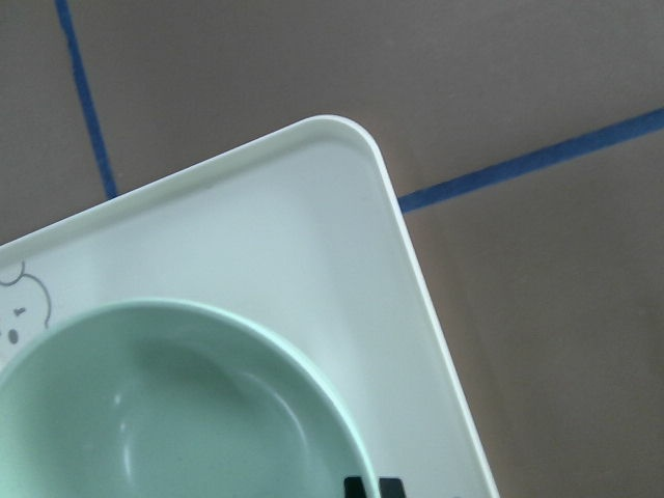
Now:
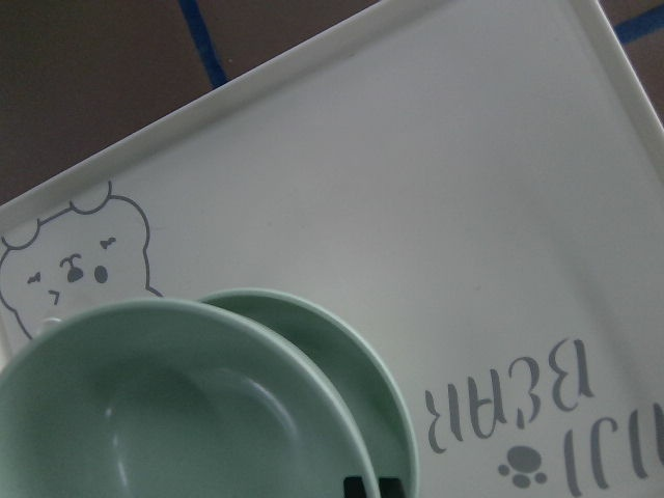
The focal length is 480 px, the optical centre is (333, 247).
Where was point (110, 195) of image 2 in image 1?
[23, 273]
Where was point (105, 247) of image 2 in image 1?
[17, 314]
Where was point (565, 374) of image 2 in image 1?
hidden
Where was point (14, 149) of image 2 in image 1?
out of view
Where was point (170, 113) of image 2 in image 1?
[72, 211]
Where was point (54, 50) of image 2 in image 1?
out of view
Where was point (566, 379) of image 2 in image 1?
hidden
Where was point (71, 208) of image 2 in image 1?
out of view
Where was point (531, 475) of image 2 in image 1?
out of view
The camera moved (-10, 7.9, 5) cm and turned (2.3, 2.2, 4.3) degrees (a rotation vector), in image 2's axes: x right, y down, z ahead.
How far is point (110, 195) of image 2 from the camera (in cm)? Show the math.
Match in image 1: (23, 273)
Lens distortion: small
Corrected for the turn = (23, 273) rotated by (-2.3, -2.2, -4.3) degrees = (-1, 318)
Disparity in y = 318 - 195 = 123 px
Pixels from centre = 318 - 247 = 71 px
Depth = (focal length * move down - pixels from centre * move ahead) / disparity = (480 * 7.9 - 71 * 5) / 123 = (3792 - 355) / 123 = 3437 / 123 = 27.9 cm
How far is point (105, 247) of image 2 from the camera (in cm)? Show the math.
Match in image 1: (17, 314)
Lens distortion: small
Corrected for the turn = (17, 314) rotated by (-2.3, -2.2, -4.3) degrees = (-6, 361)
Disparity in y = 361 - 247 = 114 px
Pixels from centre = 361 - 247 = 114 px
Depth = (focal length * move down - pixels from centre * move ahead) / disparity = (480 * 7.9 - 114 * 5) / 114 = (3792 - 570) / 114 = 3222 / 114 = 28.3 cm
